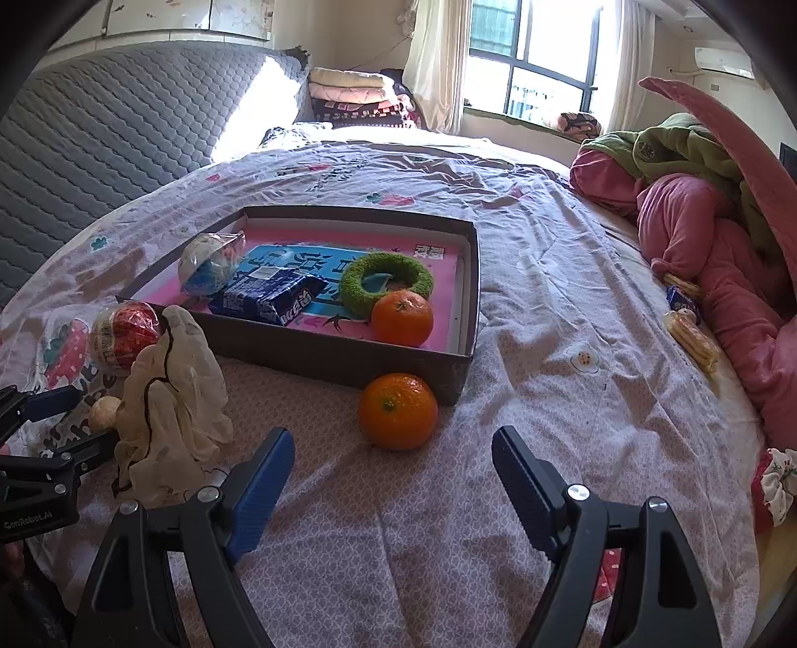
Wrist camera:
Dragging the mouse pointer from the orange at pixel 397,405 to the blue packet at pixel 272,295 in this image, which way would it move, left or right? Answer: left
Which direction, right or left, would a camera pan that heads toward the blue packet at pixel 272,295? Answer: left
